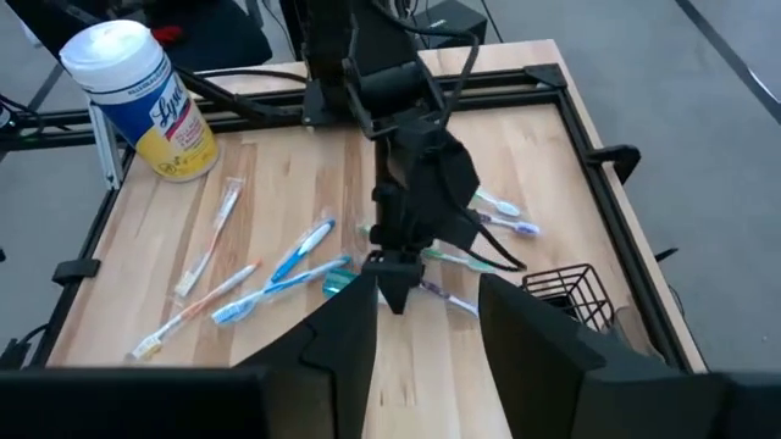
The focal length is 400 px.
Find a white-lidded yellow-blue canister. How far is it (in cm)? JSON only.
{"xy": [115, 60], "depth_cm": 47.2}
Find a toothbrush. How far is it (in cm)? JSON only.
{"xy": [237, 310], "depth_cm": 49.3}
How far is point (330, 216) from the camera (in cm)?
57.4
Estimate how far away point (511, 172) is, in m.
0.595
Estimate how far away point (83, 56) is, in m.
0.472
